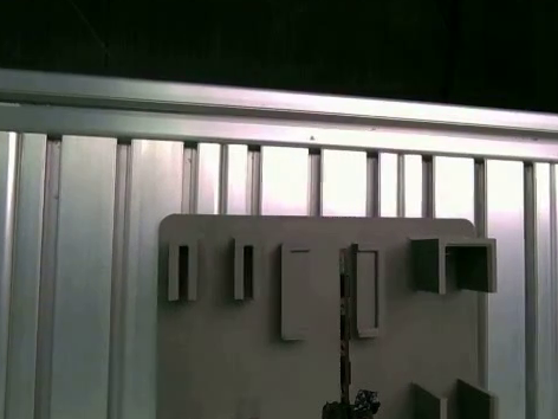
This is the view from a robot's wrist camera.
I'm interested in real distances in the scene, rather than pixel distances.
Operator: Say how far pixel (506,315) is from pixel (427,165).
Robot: 11.9 cm
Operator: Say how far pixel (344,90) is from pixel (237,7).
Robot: 31.7 cm
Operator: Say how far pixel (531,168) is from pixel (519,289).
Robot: 8.8 cm
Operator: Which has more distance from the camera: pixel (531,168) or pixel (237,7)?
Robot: pixel (237,7)
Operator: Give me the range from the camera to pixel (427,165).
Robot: 31.8 cm
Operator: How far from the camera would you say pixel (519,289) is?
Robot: 31.4 cm
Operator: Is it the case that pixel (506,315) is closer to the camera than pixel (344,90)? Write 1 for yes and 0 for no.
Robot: 1
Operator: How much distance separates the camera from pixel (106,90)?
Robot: 29.2 cm
